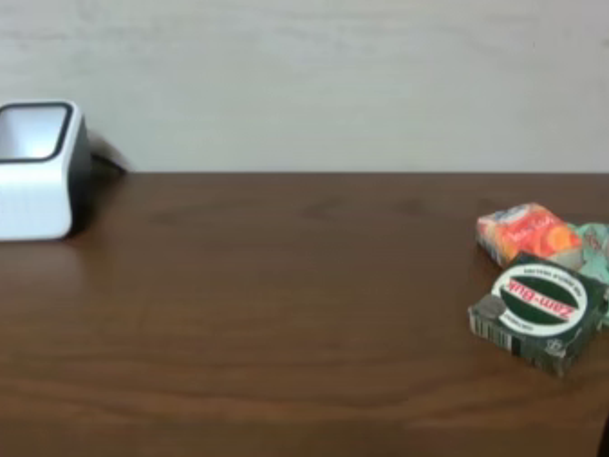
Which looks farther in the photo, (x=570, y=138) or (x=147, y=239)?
(x=570, y=138)

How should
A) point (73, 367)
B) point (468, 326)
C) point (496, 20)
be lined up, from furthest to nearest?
point (496, 20) > point (468, 326) > point (73, 367)

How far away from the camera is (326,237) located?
501 mm

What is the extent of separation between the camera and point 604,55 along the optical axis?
1.894ft

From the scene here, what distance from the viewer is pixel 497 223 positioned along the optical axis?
46.2 cm

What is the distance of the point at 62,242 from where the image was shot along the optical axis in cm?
49.2

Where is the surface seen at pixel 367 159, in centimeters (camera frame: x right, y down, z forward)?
(6.6, -7.1, 62.2)

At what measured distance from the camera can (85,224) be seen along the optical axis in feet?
1.71

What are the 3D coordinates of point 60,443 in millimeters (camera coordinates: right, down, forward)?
(-130, 115, 302)

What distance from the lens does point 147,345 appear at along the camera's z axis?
1.225 feet

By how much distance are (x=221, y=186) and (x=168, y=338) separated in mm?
243

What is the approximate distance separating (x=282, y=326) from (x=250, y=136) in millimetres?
273

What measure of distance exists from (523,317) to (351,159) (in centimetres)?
30.3

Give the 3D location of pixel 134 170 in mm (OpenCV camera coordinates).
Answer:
(-182, -61, 626)

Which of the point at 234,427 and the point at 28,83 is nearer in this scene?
the point at 234,427

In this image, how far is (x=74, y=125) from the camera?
0.52 metres

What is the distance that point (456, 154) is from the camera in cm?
62.1

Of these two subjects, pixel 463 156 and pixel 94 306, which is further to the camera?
pixel 463 156

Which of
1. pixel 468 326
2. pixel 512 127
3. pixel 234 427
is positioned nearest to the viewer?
pixel 234 427

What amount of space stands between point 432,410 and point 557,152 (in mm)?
397

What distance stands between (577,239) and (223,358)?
263mm

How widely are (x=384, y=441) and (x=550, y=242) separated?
0.20 meters

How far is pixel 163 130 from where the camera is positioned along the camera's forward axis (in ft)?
1.99
